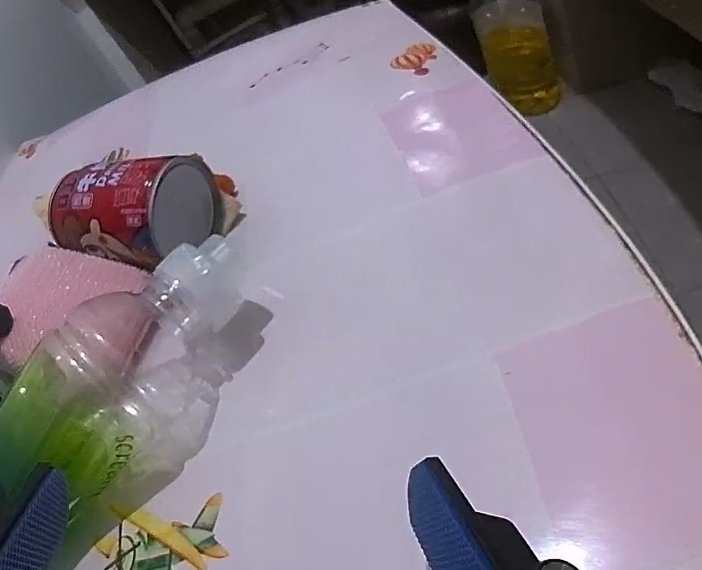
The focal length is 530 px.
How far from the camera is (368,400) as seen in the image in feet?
0.665

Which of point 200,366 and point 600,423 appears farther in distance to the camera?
point 200,366

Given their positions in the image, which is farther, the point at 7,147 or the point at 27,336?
the point at 7,147

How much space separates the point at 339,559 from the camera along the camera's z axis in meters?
0.163

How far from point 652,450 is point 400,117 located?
0.245 meters

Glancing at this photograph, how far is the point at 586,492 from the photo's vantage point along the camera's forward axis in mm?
151

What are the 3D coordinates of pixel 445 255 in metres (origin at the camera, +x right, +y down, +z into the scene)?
(0.044, -0.014, 0.238)

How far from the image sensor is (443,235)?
9.70 inches

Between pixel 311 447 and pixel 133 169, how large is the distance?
17.2 cm

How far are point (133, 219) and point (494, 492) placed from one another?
206mm

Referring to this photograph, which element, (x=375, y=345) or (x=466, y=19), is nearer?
(x=375, y=345)

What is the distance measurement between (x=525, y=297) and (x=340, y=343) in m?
0.082

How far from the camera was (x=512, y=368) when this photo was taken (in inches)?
7.48

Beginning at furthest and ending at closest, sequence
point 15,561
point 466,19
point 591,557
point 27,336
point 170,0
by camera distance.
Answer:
point 170,0, point 466,19, point 27,336, point 591,557, point 15,561

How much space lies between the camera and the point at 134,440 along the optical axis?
198 millimetres

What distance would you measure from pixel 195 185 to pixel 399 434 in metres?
0.175

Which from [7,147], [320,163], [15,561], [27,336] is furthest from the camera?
[7,147]

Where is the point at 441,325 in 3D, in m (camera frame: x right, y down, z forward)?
(0.038, 0.016, 0.214)

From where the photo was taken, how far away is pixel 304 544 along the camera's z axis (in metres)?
0.170

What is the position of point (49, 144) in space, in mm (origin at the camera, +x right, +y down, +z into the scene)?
(-402, -204, 615)

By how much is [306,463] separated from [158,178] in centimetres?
15.8

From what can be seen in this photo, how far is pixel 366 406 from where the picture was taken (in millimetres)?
201

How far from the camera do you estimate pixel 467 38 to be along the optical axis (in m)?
1.072
